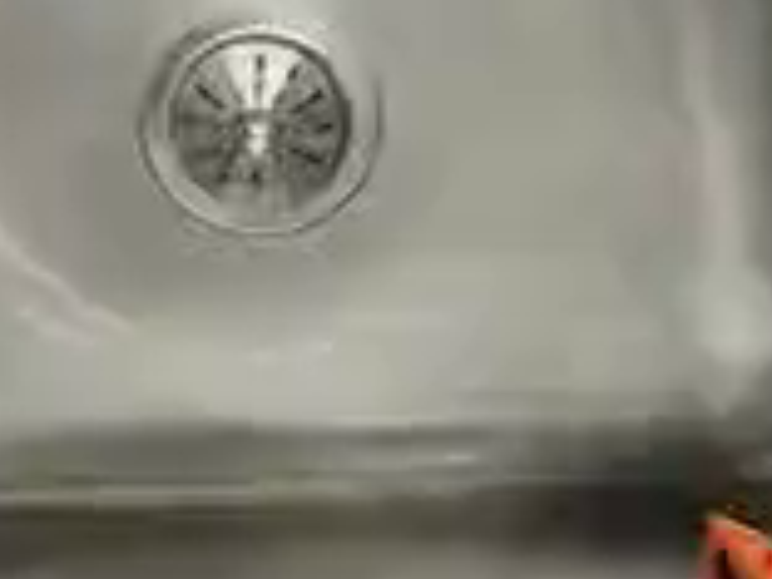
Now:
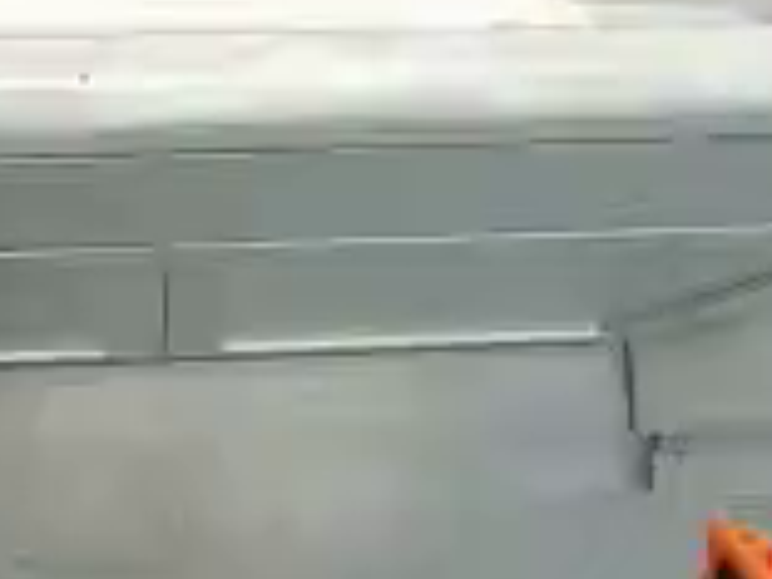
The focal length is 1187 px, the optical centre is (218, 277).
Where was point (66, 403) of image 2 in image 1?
out of view
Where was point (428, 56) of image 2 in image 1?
out of view
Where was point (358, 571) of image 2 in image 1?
out of view
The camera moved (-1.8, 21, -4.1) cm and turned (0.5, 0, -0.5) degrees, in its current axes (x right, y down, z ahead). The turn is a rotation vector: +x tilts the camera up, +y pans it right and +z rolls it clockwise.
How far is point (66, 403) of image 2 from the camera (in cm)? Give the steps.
Same point in image 1: out of view, so can't triangulate
Depth ≈ 119.2 cm
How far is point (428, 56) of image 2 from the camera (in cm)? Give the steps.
Same point in image 1: out of view, so can't triangulate
Depth ≈ 35.1 cm
